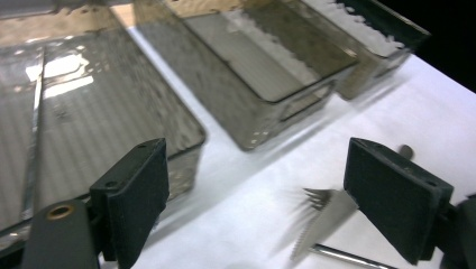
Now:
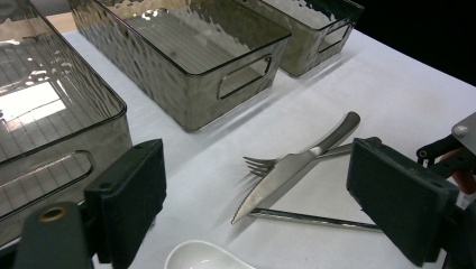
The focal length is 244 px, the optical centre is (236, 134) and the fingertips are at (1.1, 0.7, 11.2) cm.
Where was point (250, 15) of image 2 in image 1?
[315, 34]
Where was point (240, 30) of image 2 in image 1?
[302, 47]
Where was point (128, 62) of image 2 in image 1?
[189, 70]
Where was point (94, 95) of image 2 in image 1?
[161, 106]
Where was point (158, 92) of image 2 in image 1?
[219, 107]
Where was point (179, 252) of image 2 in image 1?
out of view
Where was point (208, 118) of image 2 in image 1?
[264, 138]
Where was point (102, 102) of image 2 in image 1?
[171, 116]
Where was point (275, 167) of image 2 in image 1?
[331, 201]
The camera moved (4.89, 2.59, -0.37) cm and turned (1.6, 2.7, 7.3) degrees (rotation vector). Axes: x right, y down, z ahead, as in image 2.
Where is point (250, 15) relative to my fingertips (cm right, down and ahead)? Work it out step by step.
Match in image 1: (315, 34)
Lens distortion: small
Without the rotation = (315, 34) rotated by (-1.6, -2.7, -7.3) degrees = (289, 35)
Parallax in x = 289 − 250 = 39 px
Pixels from centre = 289 − 236 = 53 px
Depth = (focal length × move right − pixels from centre × move ahead) / parallax = (244 × 4.89 − 53 × (-0.37)) / 39 = (1193.16 − (-19.61)) / 39 = 1212.77 / 39 = 31.1 cm
Right of the camera ≈ 1.8 cm
Down from the camera ≈ -15.3 cm
From the fingertips = (right, down, depth) − fingertips = (1.8, -15.3, 31.1) − (1.1, 0.7, 11.2) = (0.7, -16.0, 19.9) cm
Would closing now pinch that exact spot? no
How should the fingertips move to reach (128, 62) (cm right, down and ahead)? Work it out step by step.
Match in image 1: (189, 70)
Lens distortion: small
Without the rotation = (189, 70) rotated by (-1.6, -2.7, -7.3) degrees = (170, 84)
Parallax in x = 170 − 128 = 42 px
Pixels from centre = 170 − 236 = -66 px
Depth = (focal length × move right − pixels from centre × move ahead) / parallax = (244 × 4.89 − (-66) × (-0.37)) / 42 = (1193.16 − 24.42) / 42 = 1168.74 / 42 = 27.8 cm
Right of the camera ≈ -12.5 cm
Down from the camera ≈ -8.3 cm
From the fingertips = (right, down, depth) − fingertips = (-12.5, -8.3, 27.8) − (1.1, 0.7, 11.2) = (-13.6, -9.0, 16.6) cm
Would closing now pinch that exact spot? no
